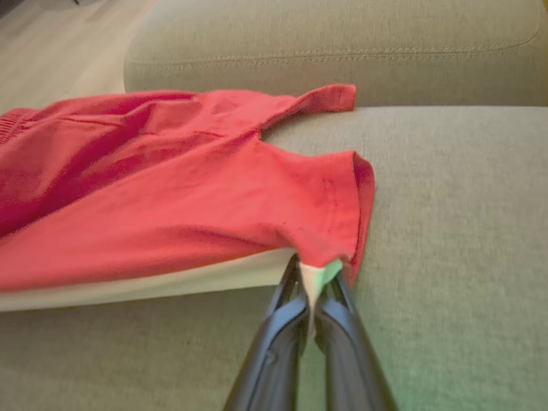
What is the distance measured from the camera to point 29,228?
211 mm

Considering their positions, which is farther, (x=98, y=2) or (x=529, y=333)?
(x=98, y=2)

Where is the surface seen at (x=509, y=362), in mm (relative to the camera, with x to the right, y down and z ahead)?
(99, 66, 125)

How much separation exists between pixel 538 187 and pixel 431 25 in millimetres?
258

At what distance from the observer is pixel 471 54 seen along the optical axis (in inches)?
12.61

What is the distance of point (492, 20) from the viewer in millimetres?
328

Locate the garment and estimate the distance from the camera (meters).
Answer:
(151,186), 0.212 meters

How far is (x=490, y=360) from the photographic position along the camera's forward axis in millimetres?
127

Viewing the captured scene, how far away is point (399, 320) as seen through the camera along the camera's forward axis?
0.14m

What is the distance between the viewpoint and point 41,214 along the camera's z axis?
22.6cm

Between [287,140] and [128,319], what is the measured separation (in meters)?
0.15

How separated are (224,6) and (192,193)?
1.192 ft

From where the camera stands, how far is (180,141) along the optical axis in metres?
0.24

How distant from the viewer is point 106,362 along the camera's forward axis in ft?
0.54

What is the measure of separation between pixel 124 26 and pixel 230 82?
1.23 m

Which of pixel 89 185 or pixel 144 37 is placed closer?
pixel 89 185

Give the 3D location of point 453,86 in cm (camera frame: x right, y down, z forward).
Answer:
(19.5, -13.0, 33.1)

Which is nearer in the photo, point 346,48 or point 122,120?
point 122,120
